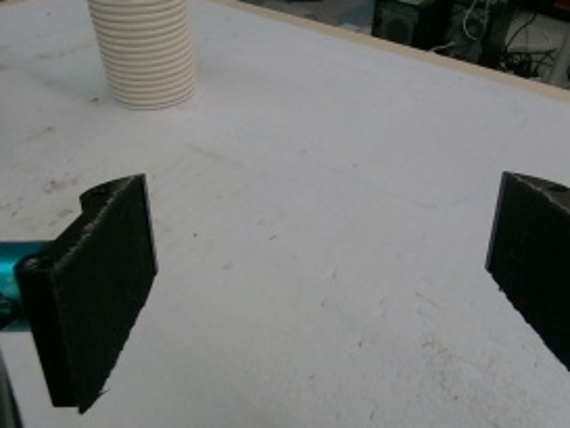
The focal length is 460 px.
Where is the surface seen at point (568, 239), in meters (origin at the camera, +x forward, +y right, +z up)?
(0.083, 0.052, -0.005)

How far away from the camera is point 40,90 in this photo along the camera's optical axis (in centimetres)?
39.2

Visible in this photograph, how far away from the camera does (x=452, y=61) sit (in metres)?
0.442

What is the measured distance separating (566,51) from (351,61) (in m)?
1.482

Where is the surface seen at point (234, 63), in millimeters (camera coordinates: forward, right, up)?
(436, -48, 143)

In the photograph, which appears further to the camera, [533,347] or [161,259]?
[161,259]

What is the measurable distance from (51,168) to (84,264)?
0.865 feet

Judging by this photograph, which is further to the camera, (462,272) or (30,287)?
(462,272)

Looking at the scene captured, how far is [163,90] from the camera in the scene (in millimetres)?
363

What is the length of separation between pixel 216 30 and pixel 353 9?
243.4cm

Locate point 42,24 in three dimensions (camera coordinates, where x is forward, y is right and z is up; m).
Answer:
(0.517, -0.275, 0.216)

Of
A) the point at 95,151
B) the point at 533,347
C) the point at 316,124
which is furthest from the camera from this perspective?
the point at 316,124

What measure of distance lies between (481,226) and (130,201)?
22.3 cm

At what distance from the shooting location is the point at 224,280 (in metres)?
0.232

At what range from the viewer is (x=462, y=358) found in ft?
0.655

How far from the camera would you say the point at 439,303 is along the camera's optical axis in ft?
0.731

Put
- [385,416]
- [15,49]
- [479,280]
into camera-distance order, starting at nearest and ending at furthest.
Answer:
1. [385,416]
2. [479,280]
3. [15,49]

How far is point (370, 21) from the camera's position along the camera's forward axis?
2508 mm

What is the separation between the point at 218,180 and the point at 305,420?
0.543ft

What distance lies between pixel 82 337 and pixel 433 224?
22.7 cm

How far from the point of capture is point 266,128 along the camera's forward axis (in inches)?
13.63

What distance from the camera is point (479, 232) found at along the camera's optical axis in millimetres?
262
